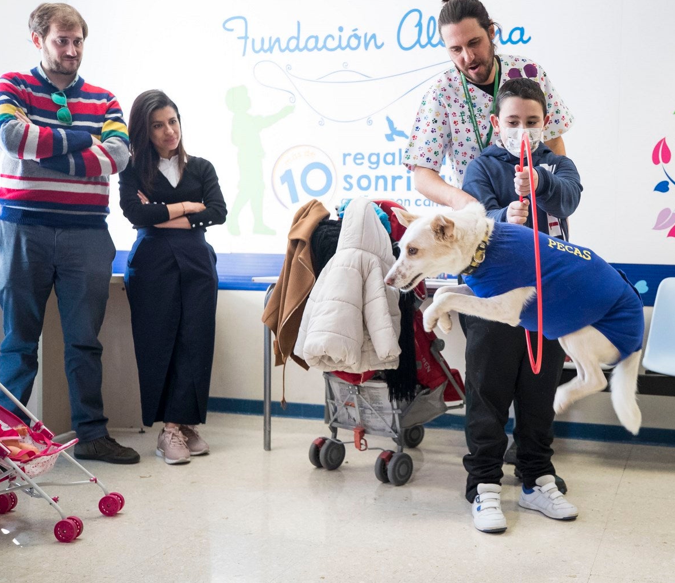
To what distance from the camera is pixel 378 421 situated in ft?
11.5

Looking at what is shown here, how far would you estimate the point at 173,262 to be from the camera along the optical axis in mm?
3744

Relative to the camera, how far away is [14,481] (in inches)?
110

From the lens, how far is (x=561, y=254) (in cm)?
138

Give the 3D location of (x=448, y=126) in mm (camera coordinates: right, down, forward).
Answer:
(390, -581, 2686)

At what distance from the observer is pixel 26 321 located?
11.2 ft

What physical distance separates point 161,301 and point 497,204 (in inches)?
76.3

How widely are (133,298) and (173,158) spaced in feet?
2.34

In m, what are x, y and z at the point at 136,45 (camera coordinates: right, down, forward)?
(-1.26, -1.54, 4.84)

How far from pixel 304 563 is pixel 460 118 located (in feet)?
5.12

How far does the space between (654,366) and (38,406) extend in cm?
304

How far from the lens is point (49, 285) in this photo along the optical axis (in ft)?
11.4

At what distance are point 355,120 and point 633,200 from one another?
1.61 meters

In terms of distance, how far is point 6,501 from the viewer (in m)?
2.92

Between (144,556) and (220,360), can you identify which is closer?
(144,556)

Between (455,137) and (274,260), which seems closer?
(455,137)

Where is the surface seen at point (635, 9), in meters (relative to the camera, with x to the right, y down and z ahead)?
(1.55, -1.47, 3.95)

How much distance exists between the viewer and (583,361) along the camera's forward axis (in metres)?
1.41

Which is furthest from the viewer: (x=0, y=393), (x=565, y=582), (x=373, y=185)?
(x=373, y=185)

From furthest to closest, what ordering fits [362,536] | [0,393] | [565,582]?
1. [0,393]
2. [362,536]
3. [565,582]

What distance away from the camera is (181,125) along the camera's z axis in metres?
4.57

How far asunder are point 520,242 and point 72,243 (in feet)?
8.44

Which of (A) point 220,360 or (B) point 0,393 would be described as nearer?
(B) point 0,393
